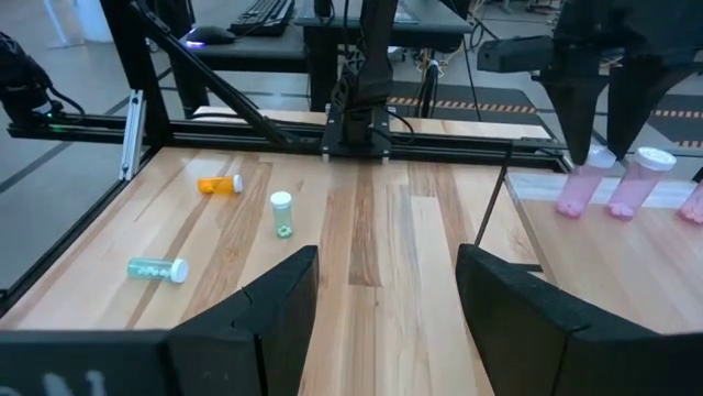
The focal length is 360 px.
Taking depth into account, what's the distance between point <52, 109> and point <520, 80>? 378.6 cm
What is the depth value of point <470, 355>? 36.3 cm
Could you tell me how far apart point <198, 261> and point <470, 355> really are? 33.7 cm
Report the depth value at point <582, 25>. 24.0 cm
What's the distance from my viewpoint to point <198, 261>? 44.5 cm
i need the depth for point <52, 109> 66.7 cm
